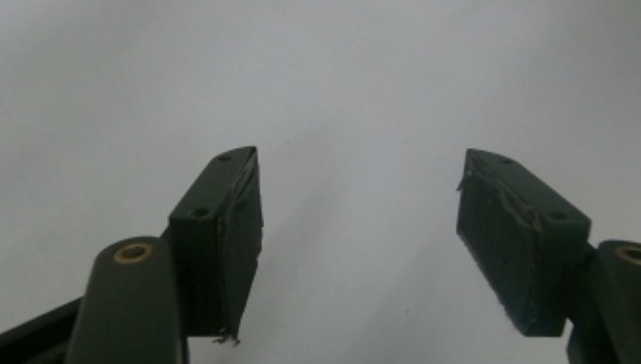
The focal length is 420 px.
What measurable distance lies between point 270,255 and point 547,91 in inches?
6.20

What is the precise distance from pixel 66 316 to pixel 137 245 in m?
0.016

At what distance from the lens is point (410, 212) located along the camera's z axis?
167 millimetres

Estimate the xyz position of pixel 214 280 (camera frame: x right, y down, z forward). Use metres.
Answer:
(-0.020, 0.018, 0.079)

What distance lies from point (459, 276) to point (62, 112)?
6.28 inches

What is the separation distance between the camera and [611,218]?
0.612ft

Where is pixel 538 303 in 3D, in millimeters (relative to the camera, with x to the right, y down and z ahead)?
(42, 24, 79)

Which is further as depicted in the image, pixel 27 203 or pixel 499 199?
pixel 27 203

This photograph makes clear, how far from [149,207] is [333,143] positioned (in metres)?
0.073

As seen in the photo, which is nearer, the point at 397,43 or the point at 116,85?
the point at 116,85

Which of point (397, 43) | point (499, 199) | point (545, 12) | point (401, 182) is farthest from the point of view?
point (545, 12)

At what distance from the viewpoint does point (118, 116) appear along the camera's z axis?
0.510ft

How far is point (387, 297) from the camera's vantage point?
154 mm

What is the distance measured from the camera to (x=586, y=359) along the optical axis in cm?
6.8

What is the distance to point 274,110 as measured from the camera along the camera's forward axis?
169mm

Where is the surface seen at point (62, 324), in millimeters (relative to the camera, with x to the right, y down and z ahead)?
(-44, 24, 72)

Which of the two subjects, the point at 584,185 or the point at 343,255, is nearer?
the point at 343,255

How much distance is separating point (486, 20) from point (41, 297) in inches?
8.73

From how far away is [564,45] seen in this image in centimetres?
21.6

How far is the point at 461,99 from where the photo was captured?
0.624 ft

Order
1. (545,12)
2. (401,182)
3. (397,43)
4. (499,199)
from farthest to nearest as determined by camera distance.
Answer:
(545,12) → (397,43) → (401,182) → (499,199)

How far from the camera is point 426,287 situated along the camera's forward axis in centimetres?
15.8

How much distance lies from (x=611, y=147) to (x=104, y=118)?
22.6cm
